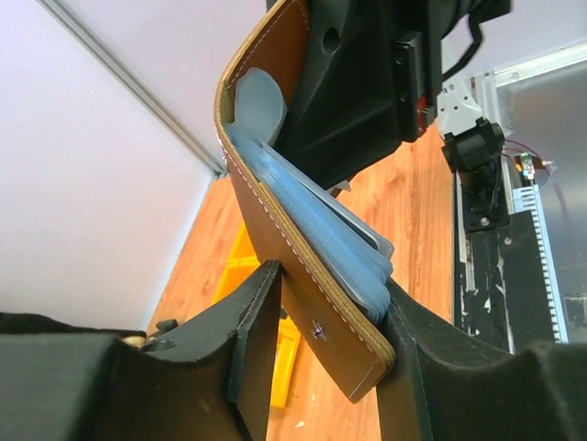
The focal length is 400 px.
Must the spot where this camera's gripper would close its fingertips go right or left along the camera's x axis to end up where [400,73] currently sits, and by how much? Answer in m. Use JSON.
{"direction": "right", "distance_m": 0.033}

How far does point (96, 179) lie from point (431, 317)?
0.98 meters

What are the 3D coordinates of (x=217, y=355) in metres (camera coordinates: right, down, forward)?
(-0.012, 0.022, 0.067)

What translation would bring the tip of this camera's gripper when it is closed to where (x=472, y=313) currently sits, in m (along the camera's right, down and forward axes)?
(0.243, 0.113, 0.394)

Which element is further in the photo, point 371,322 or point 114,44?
point 114,44

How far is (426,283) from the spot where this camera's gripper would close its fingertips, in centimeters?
51.1

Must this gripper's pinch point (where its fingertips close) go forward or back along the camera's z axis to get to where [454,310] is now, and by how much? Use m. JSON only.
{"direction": "forward", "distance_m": 0.414}

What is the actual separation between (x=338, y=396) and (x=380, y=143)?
0.50m

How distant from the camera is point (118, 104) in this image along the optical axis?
1.02m

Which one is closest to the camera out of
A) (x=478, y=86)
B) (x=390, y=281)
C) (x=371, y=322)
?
(x=371, y=322)

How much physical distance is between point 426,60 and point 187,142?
1.08 metres

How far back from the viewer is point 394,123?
0.599 ft

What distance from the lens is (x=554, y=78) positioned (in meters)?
0.71

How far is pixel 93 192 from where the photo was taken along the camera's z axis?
3.051 feet

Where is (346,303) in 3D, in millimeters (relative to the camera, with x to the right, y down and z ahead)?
(13, 20, 95)

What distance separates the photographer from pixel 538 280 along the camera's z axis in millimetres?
514

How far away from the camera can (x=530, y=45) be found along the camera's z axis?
2.467ft

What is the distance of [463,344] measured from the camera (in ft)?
0.24

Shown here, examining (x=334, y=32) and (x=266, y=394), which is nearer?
(x=266, y=394)

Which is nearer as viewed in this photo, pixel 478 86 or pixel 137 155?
pixel 478 86

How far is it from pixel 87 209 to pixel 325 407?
2.194ft

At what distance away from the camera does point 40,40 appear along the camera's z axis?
89.9 cm

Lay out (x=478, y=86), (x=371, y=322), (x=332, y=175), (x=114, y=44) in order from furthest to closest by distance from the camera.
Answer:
(x=114, y=44), (x=478, y=86), (x=332, y=175), (x=371, y=322)

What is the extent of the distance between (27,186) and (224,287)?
0.44 meters

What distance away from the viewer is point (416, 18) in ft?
0.53

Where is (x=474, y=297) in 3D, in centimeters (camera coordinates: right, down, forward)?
(26.5, 11.2, 55.6)

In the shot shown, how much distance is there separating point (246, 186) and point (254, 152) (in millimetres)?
11
